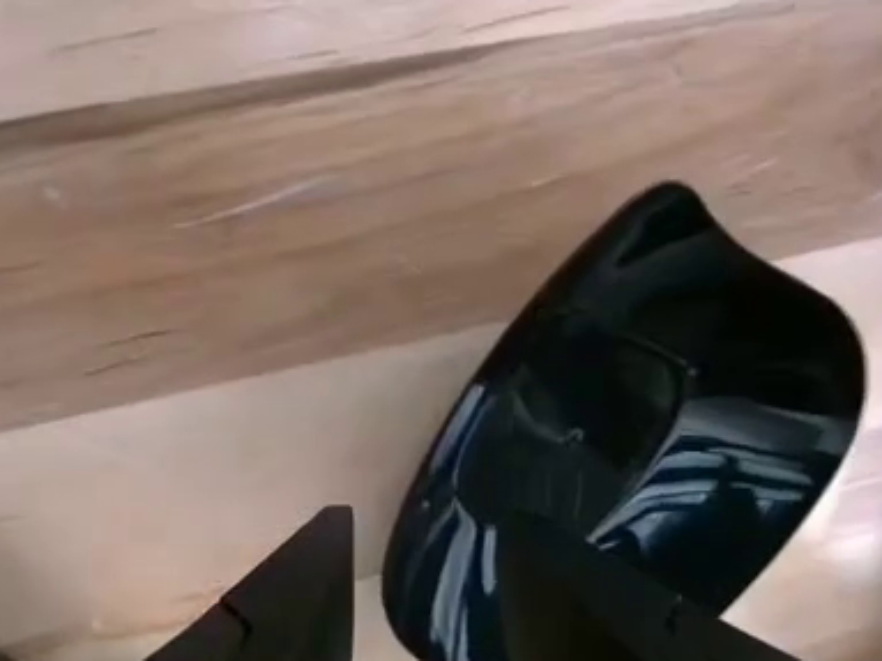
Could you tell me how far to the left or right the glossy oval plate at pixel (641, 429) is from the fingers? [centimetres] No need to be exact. About 4 cm right, I think.
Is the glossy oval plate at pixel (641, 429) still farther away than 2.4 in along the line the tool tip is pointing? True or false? False
